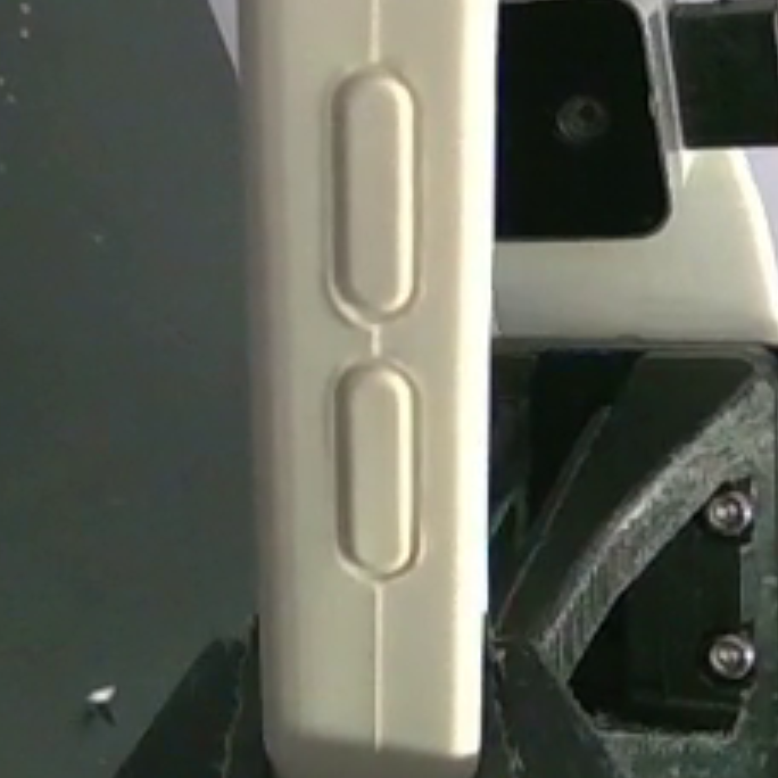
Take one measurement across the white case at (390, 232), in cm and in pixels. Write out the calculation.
Physical size ≈ 1.2 cm
Opposite edges: (250, 238), (489, 228)
Apparent size = √((489 − 250)² + (238 − 228)²) = 239 px
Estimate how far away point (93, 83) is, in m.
0.542
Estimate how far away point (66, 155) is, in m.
0.494
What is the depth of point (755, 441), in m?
0.191
